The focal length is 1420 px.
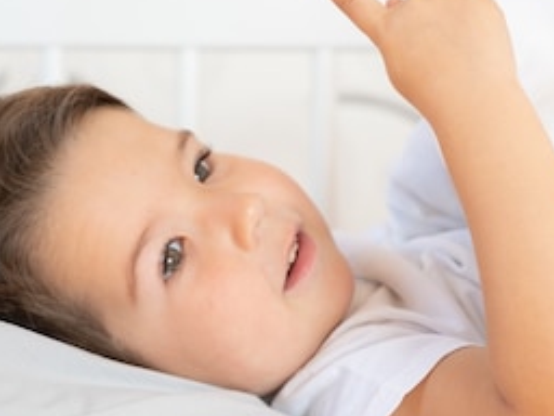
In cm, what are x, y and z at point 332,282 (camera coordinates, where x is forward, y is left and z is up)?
(82, -3, -4)

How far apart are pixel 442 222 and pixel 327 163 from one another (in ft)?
1.22

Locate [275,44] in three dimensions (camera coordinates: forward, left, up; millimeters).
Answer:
(1198, 1, 137)

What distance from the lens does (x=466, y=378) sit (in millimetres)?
659

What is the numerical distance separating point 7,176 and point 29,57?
68cm

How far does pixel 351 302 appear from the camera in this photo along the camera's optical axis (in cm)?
85

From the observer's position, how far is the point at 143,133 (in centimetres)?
84

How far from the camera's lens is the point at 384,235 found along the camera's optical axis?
0.98 metres

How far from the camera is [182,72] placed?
119 centimetres

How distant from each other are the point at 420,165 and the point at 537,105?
6.7 inches

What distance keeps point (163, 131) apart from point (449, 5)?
0.24 meters

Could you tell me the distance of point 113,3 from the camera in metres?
1.18

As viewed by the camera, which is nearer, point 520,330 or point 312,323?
point 520,330

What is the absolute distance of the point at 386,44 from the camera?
26.3 inches

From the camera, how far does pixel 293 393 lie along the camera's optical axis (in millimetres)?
782

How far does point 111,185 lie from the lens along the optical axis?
2.64 ft

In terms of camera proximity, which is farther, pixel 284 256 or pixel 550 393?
pixel 284 256

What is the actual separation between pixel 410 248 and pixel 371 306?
0.27 ft

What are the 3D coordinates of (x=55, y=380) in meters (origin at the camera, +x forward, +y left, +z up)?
(0.68, 0.10, -0.08)

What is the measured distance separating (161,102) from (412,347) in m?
0.80
